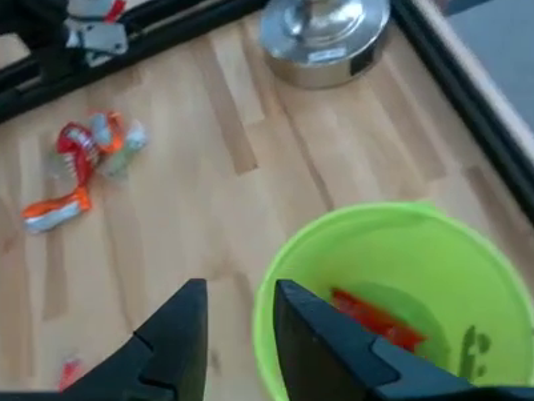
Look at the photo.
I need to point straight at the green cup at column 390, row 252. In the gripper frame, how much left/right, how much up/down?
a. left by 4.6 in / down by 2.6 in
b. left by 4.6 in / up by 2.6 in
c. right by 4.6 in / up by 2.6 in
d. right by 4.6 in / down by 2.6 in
d.
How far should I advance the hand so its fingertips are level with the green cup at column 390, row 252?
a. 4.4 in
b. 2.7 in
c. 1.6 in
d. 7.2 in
d.
